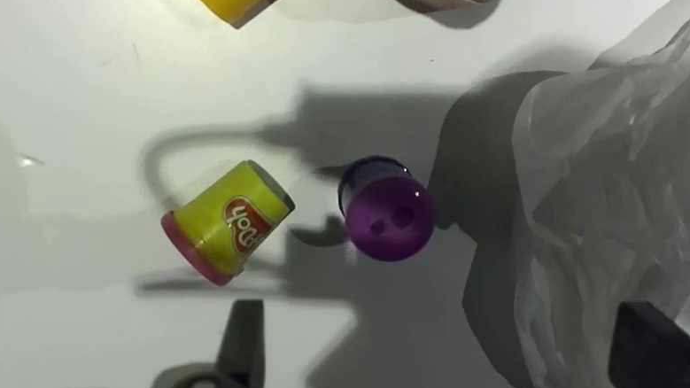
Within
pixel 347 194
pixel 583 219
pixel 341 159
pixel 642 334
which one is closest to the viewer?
pixel 642 334

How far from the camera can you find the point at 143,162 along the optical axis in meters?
0.363

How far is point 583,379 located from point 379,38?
219mm

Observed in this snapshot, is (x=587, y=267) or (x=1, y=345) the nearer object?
(x=587, y=267)

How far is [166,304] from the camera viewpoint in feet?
1.262

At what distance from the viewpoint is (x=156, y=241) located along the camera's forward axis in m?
0.375

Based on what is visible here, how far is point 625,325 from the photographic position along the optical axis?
0.504 feet

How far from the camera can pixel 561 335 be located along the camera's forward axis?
37.0 centimetres

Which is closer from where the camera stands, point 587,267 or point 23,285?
point 587,267

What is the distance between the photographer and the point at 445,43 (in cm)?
36.4

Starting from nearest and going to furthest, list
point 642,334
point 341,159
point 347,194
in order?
point 642,334 → point 347,194 → point 341,159

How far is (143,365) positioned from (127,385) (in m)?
0.018

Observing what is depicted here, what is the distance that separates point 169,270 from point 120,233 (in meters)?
0.035

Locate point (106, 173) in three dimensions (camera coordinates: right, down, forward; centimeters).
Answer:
(-13.5, -1.2, 36.3)

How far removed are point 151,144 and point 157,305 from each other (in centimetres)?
9.7

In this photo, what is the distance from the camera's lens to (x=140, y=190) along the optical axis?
36.6cm

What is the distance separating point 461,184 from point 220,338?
0.569ft

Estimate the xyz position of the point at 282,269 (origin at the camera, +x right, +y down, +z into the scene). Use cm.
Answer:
(-3.8, 4.6, 38.6)

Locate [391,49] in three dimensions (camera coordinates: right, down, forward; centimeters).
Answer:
(2.5, -7.9, 36.2)

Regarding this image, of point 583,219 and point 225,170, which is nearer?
point 583,219

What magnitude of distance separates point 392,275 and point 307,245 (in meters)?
0.055

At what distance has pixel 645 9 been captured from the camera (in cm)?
37.0

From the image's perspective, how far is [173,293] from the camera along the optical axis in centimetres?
38.4
